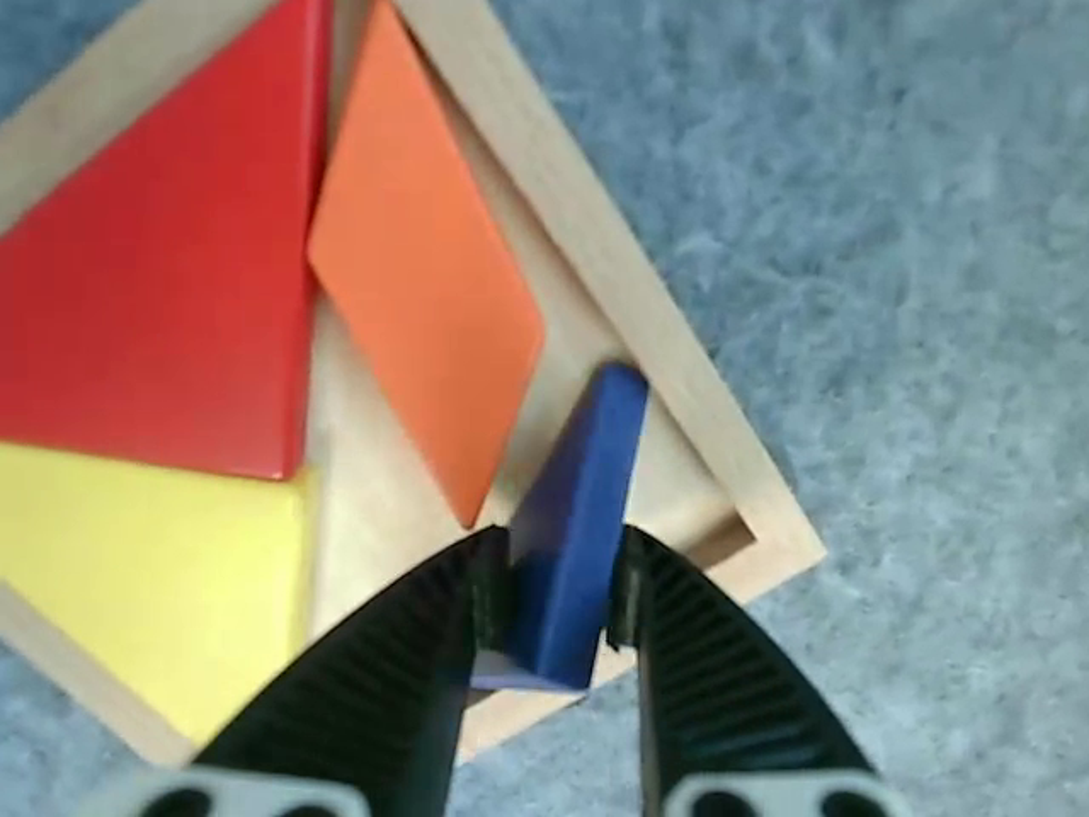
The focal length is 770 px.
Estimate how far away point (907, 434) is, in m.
0.130
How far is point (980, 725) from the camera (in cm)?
15.5
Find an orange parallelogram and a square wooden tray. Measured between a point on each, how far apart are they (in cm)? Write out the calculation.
Orange parallelogram: at (417, 290), depth ≈ 10.7 cm
Square wooden tray: at (638, 334), depth ≈ 11.4 cm
Difference across the image ≈ 3.2 cm
Depth difference = 11.4 - 10.7 = 0.7 cm
Total distance = sqrt(difference across the image^2 + depth difference^2) = sqrt(3.2^2 + 0.7^2) = 3.3 cm
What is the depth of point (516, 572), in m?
0.120
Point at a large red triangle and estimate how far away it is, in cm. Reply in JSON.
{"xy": [169, 290], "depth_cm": 10.5}
